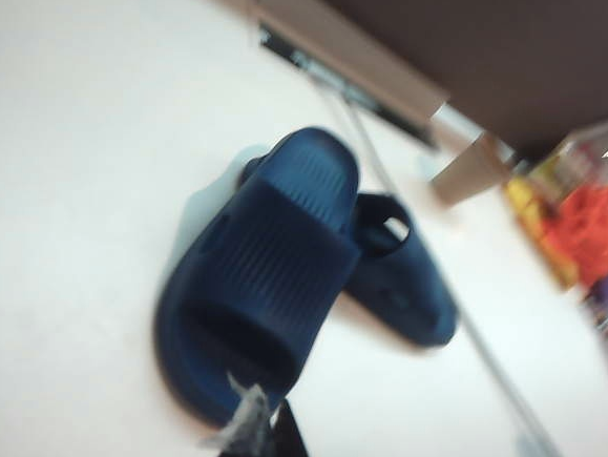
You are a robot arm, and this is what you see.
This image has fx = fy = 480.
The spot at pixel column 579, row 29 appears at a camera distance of 72.5 cm.
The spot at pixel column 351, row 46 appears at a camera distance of 71.1 cm.
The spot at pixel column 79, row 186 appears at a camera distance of 33.7 cm.
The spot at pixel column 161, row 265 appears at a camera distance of 34.8 cm.
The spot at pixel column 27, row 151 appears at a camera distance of 32.4 cm.
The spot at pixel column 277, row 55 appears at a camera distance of 61.3 cm.
